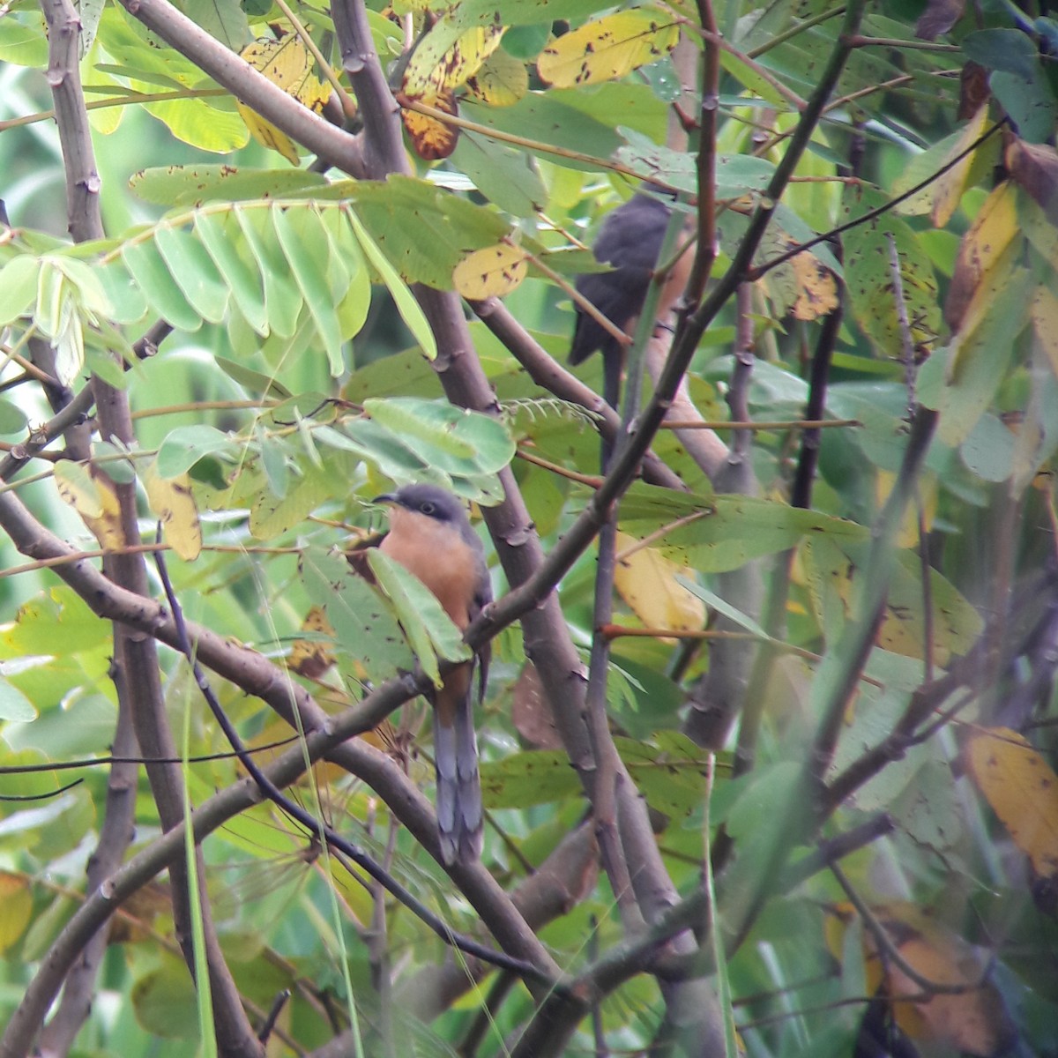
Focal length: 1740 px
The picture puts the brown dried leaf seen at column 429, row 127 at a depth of 112.5 cm.
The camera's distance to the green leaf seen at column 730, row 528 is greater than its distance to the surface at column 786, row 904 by 30.2 cm.
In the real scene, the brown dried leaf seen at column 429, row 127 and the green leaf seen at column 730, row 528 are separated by 32.7 cm, point to point.
